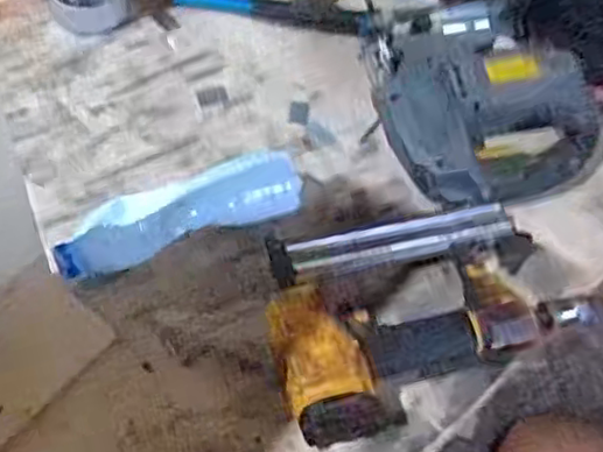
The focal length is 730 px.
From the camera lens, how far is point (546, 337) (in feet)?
2.067

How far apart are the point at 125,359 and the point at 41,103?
31.3 cm

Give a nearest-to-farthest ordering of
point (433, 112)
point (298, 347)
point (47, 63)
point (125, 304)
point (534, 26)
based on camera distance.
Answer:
1. point (298, 347)
2. point (125, 304)
3. point (433, 112)
4. point (47, 63)
5. point (534, 26)

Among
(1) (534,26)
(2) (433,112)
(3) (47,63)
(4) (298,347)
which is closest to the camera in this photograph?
(4) (298,347)

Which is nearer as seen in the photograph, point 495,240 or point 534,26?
point 495,240

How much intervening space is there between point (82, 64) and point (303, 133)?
26.4cm

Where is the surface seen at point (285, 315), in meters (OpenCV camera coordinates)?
(-0.014, 0.066, 0.558)

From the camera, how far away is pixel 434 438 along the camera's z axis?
1.879 ft

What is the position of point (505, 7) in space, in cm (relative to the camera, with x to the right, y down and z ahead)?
(46.0, -50.4, 174.0)

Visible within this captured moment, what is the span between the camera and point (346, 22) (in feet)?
2.637

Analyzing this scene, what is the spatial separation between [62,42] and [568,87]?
53.7 cm

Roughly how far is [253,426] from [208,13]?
493mm

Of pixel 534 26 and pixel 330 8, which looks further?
pixel 534 26

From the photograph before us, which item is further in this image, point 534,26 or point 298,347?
point 534,26

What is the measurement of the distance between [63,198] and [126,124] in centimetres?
11.4

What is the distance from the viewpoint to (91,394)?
56.8cm

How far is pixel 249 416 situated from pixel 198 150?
0.276 m

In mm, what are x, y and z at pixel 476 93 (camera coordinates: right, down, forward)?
(161, -125, 713)

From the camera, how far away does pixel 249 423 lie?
57.1 cm

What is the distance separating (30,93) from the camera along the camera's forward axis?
74.3 centimetres

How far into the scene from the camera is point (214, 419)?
0.569m

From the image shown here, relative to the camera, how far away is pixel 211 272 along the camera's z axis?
624mm

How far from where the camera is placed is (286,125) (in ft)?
2.468
